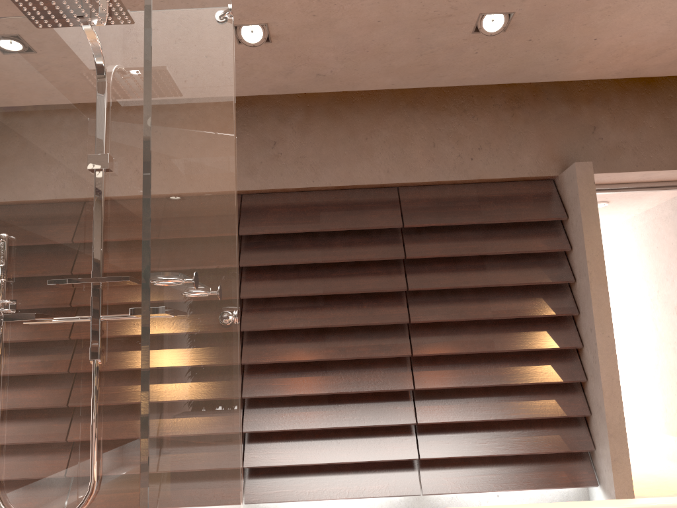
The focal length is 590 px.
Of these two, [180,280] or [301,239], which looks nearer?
[180,280]

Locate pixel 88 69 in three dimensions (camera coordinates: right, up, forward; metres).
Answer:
(-0.86, 0.64, 2.03)

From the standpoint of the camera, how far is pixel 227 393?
163 cm

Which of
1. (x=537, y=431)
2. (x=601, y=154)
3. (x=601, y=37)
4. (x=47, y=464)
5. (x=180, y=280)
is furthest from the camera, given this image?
(x=601, y=154)

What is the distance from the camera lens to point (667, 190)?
3887mm

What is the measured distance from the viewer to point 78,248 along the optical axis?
1919 millimetres

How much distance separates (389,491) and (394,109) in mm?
2268

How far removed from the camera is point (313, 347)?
3401mm

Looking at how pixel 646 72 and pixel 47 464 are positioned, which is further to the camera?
pixel 646 72

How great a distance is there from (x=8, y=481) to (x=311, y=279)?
1.96m

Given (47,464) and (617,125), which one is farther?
(617,125)

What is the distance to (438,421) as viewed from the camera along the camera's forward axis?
3.29 m

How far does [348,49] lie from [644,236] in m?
2.32

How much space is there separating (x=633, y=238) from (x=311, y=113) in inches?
88.2

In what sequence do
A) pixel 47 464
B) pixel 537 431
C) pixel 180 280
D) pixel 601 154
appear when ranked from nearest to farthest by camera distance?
pixel 180 280
pixel 47 464
pixel 537 431
pixel 601 154

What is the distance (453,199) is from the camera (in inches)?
142

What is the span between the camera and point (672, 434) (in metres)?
3.62

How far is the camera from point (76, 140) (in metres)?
1.98

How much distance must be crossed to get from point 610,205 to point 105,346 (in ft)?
10.8

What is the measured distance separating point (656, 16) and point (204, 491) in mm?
2892

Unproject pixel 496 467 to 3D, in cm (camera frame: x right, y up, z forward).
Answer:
(89, -121, 330)

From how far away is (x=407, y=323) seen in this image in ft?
11.1

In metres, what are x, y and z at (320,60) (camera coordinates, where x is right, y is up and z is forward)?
(-0.09, 1.01, 3.07)
